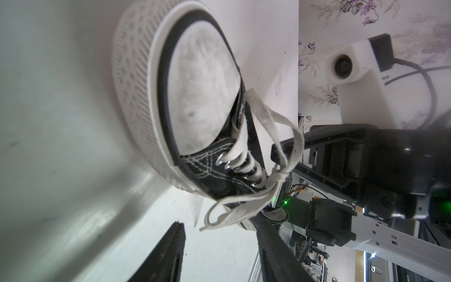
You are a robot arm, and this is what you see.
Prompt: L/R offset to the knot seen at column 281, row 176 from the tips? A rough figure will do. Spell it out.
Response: right by five centimetres

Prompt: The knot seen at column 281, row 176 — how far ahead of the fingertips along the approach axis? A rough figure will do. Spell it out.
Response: four centimetres

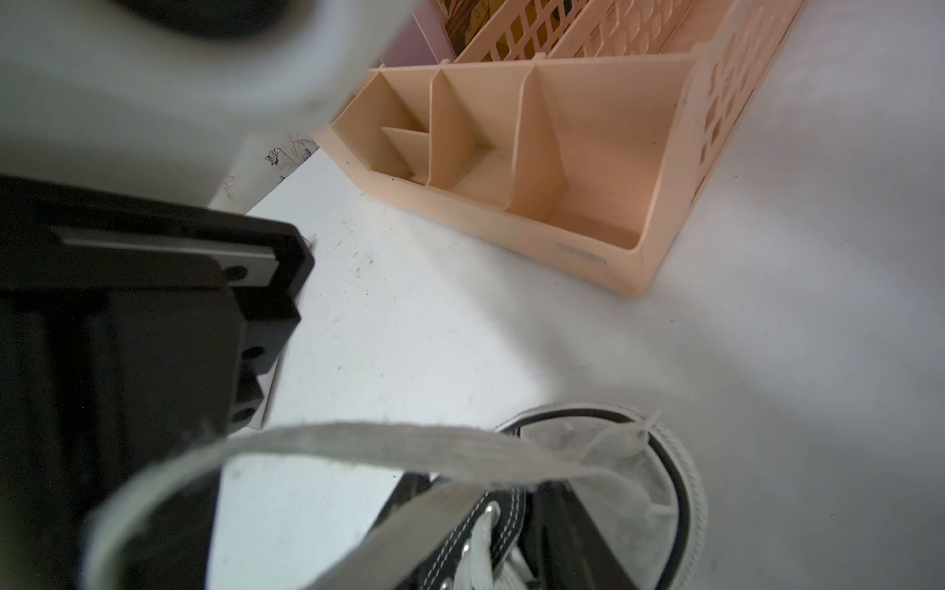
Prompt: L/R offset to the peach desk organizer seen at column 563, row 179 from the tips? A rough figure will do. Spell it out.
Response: right by six centimetres

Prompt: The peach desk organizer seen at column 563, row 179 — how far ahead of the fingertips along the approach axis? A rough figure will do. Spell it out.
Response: eighteen centimetres

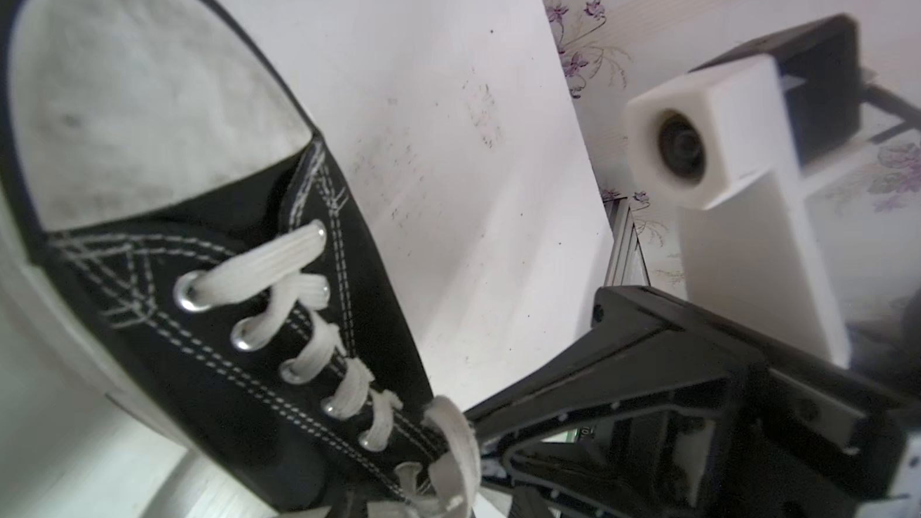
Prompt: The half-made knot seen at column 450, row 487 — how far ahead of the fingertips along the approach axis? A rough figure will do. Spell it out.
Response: two centimetres

